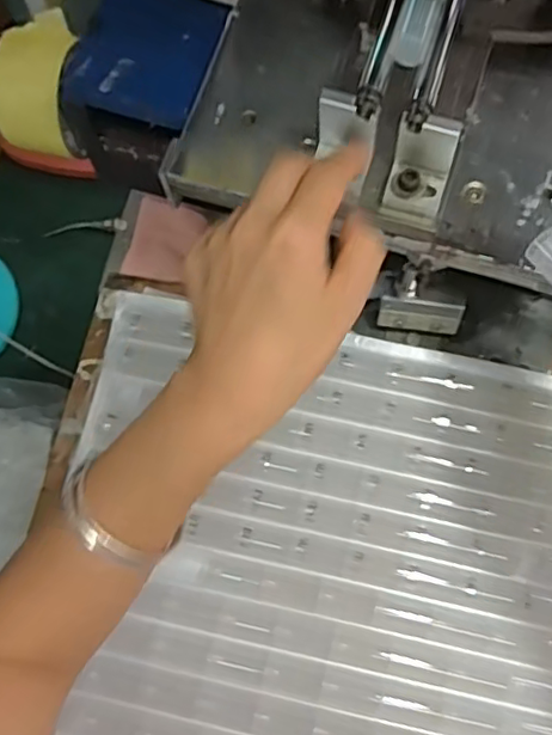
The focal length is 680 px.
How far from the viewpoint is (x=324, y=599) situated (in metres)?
0.426

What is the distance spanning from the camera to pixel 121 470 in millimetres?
306

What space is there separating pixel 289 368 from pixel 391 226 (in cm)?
13.4

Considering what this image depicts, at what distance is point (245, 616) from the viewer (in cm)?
42.6

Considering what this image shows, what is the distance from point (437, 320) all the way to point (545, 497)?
5.46 inches

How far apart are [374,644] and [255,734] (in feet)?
0.307

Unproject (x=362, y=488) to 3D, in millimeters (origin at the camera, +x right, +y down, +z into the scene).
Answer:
(61, 86, 451)

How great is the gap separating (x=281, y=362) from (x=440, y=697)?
25.9cm

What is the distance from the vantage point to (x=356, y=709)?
0.399 metres

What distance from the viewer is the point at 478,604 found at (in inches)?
16.60

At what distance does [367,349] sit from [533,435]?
12.8cm

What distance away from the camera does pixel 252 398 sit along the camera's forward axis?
29.0 cm

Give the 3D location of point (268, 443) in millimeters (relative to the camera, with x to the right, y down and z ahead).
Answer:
(-3, 58, 466)

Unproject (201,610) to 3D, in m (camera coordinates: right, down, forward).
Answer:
(-0.047, 0.163, 0.430)

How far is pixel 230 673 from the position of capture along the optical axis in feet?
1.359

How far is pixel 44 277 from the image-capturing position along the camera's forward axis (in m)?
1.322

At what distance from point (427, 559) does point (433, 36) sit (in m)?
0.301

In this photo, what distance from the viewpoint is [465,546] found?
1.416 feet

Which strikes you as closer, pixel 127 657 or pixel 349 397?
pixel 127 657
